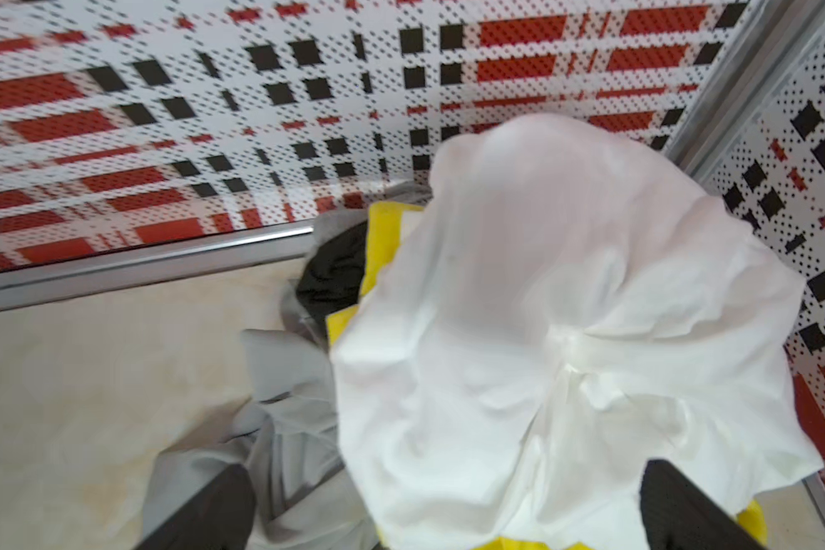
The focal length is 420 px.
Image vertical correction to aim the gripper at the grey cloth at pixel (316, 547) ... down
end effector tip to the black cloth at pixel (328, 285) distance ... 25.0 cm
the white cloth at pixel (566, 332) left or right of hand ... right
remaining stroke from the jaw tips to the white cloth at pixel (566, 332) ... 9.6 cm
